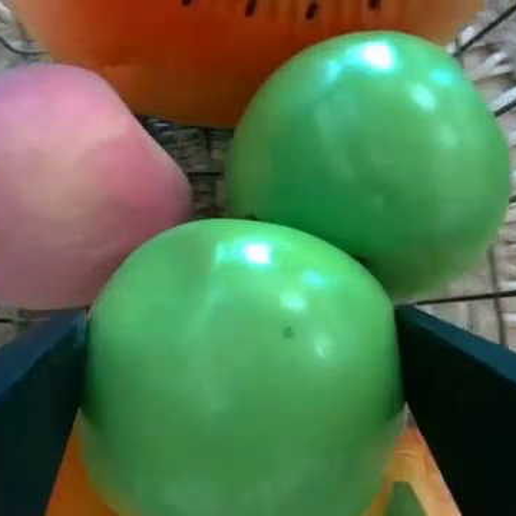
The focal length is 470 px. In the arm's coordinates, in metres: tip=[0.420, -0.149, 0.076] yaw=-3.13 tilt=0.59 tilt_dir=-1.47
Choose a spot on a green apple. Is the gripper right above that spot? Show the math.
Green apple: at (240, 366)
Spot straight below the gripper: (255, 338)
Error right in the picture ≈ -0.003 m
Error up in the picture ≈ -0.006 m
Picture right, in the arm's axes = (cos(yaw), sin(yaw)) = (cos(-3.13), sin(-3.13)) = (-1.000, -0.012)
Picture up, in the arm's axes = (-sin(yaw), cos(yaw)) = (0.012, -1.000)
Move = error right × picture right + error up × picture up = -0.003 × (-1.000, -0.012) + (-0.006) × (0.012, -1.000) = (0.003, 0.006) m
New position = tip + move = (0.420, -0.149) + (0.003, 0.006) = (0.423, -0.143) m
Distance to move = √(0.003² + 0.006²) = 0.007 m
Lined up (within 0.02 m)? 0.007 < 0.02, so yes
